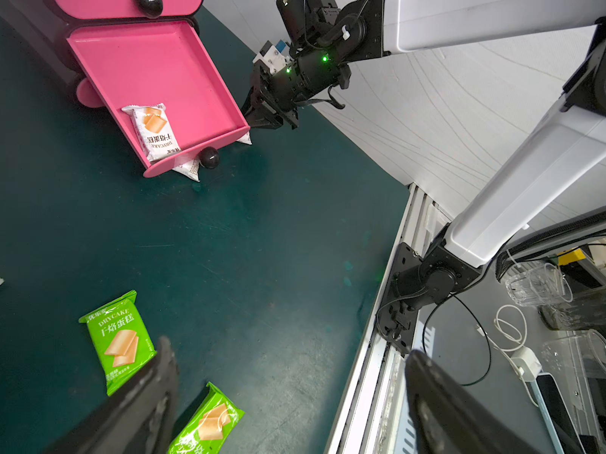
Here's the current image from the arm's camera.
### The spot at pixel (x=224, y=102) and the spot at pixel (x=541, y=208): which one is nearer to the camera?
The nearer to the camera, of the spot at pixel (x=224, y=102) and the spot at pixel (x=541, y=208), is the spot at pixel (x=541, y=208).

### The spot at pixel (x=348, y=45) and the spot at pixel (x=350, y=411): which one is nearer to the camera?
The nearer to the camera, of the spot at pixel (x=348, y=45) and the spot at pixel (x=350, y=411), is the spot at pixel (x=348, y=45).

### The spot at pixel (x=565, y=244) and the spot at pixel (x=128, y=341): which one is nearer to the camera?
The nearer to the camera, of the spot at pixel (x=565, y=244) and the spot at pixel (x=128, y=341), is the spot at pixel (x=128, y=341).

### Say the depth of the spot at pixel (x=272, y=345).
In camera coordinates, the spot at pixel (x=272, y=345) has a depth of 33.2 cm.

